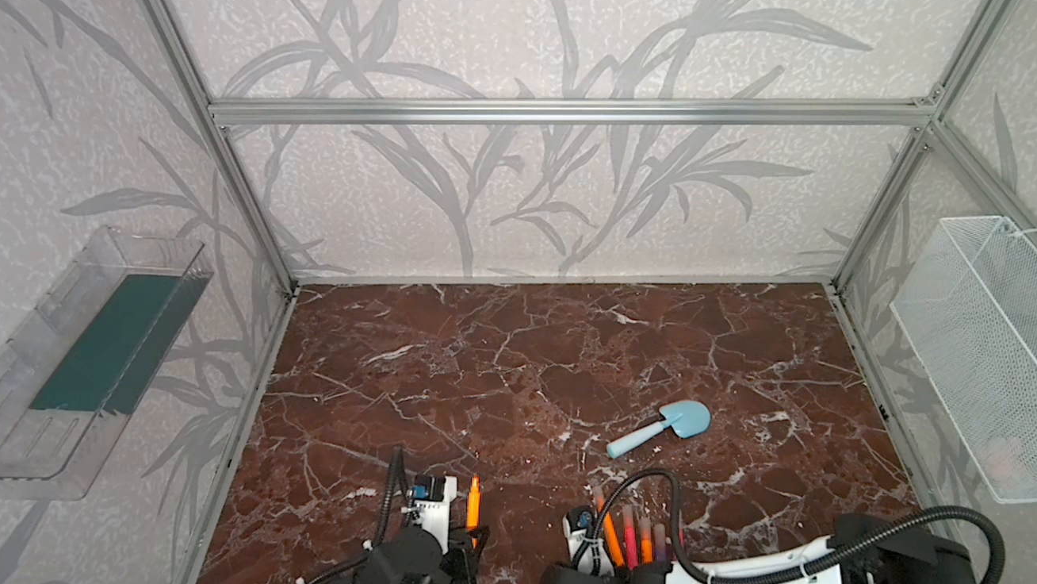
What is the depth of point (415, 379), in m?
1.081
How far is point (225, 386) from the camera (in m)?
1.062
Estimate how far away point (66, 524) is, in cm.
70.8
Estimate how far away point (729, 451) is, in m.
0.987
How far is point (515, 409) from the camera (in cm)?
104.0
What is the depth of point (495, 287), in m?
1.234
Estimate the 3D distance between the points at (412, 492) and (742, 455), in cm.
57.5
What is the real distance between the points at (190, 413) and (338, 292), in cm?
37.8
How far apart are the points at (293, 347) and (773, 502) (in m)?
0.907
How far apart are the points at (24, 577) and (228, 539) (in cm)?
26.3
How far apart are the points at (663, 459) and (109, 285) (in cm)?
85.0
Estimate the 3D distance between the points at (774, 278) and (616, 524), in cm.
69.3
